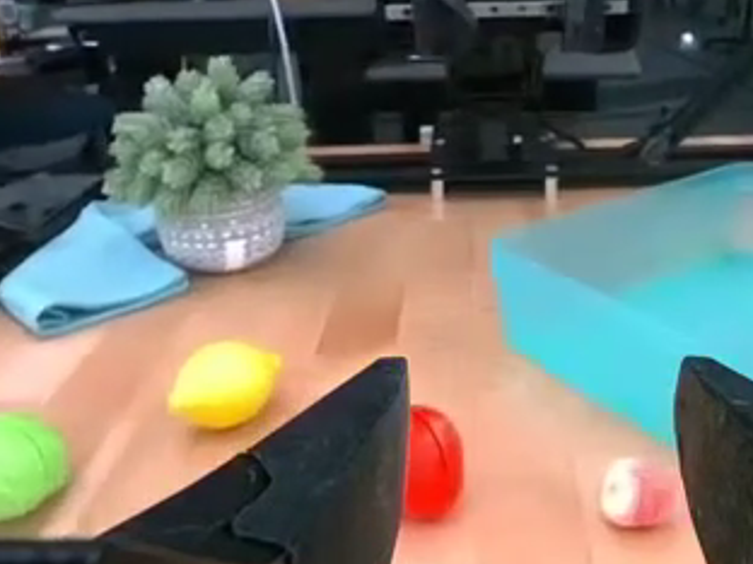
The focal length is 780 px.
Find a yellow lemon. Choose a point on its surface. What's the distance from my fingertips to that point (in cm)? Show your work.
Where the fingertips would meet: pixel (548, 392), depth ≈ 11.0 cm
Yellow lemon: pixel (223, 384), depth ≈ 38.5 cm
Ahead = object depth - fingertip depth = 38.5 - 11.0 = 27.5 cm
Right of the fingertips ≈ -13.4 cm
Down from the fingertips ≈ 4.4 cm
Straight-line distance = sqrt(ahead^2 + right^2 + down^2) = sqrt(27.5^2 + (-13.4)^2 + 4.4^2) = 30.9 cm
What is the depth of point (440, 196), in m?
0.731
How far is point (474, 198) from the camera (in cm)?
73.0
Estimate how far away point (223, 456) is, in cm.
38.2
